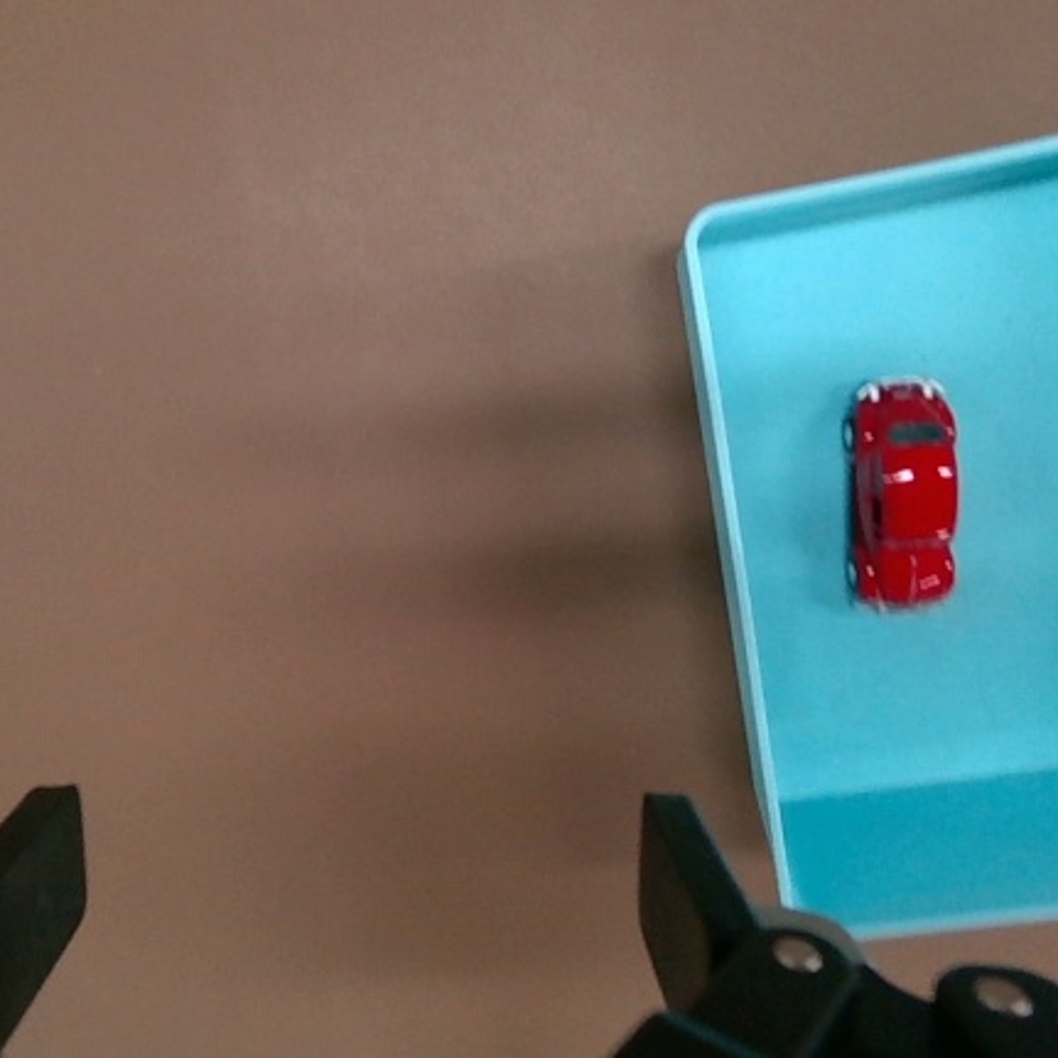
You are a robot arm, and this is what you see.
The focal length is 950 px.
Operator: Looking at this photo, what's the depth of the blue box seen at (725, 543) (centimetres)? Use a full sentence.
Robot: In this image, the depth of the blue box seen at (725, 543) is roughly 42.4 cm.
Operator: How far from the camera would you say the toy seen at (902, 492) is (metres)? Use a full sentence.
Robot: The camera is separated from the toy seen at (902, 492) by 0.434 m.
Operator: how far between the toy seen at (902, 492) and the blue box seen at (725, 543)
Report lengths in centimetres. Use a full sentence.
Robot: The blue box seen at (725, 543) lies at a distance from the toy seen at (902, 492) of about 8.9 cm.
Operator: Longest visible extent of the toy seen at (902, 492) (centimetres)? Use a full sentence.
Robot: The estimate for the length of the toy seen at (902, 492) is 10.8 cm.
